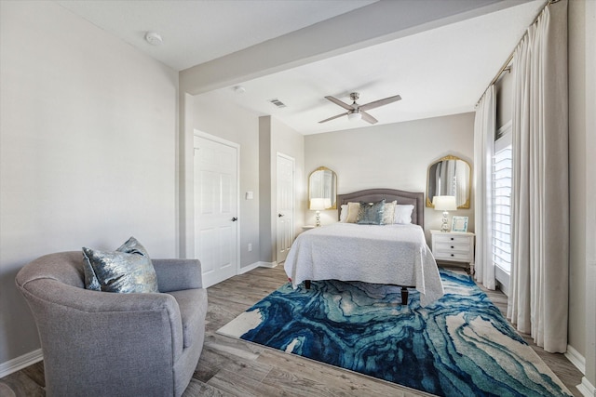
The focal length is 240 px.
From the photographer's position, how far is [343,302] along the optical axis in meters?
2.79

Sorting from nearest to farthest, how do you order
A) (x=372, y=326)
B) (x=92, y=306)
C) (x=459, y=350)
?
1. (x=92, y=306)
2. (x=459, y=350)
3. (x=372, y=326)

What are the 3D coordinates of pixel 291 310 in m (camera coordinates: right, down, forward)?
(-0.07, 1.21, 2.60)

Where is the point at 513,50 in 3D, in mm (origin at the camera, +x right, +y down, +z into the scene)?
(2247, -1543, 2512)

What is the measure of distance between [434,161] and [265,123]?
129 inches

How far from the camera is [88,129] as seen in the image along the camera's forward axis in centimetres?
212

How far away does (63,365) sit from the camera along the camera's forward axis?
126cm

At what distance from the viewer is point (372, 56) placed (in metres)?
2.61

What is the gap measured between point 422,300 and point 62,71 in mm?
3932

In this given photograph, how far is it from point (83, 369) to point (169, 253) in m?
1.62

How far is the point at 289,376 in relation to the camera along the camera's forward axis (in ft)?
5.45

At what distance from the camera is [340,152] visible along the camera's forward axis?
5363 mm

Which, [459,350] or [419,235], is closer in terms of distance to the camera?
[459,350]

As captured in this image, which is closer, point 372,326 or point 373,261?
point 372,326

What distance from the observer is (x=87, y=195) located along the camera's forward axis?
2.10m

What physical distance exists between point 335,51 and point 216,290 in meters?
3.11

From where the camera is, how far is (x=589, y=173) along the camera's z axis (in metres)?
1.49

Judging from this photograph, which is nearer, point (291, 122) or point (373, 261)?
point (373, 261)

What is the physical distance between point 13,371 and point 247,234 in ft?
9.14

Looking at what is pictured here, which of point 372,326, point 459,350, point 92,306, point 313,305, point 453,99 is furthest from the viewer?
point 453,99

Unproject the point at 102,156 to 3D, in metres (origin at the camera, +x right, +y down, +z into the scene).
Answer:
(-1.79, -0.38, 2.21)

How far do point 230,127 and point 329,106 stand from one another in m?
1.63

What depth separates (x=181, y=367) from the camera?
139 cm
